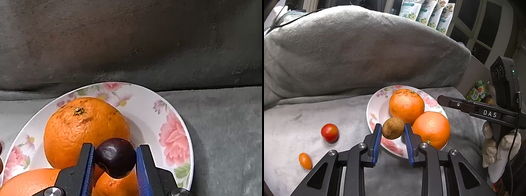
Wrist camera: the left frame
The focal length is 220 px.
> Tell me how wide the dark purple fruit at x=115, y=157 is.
About 23 mm.
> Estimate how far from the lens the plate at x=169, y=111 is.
About 182 mm.
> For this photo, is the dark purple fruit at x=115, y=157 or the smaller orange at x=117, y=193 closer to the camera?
The dark purple fruit.
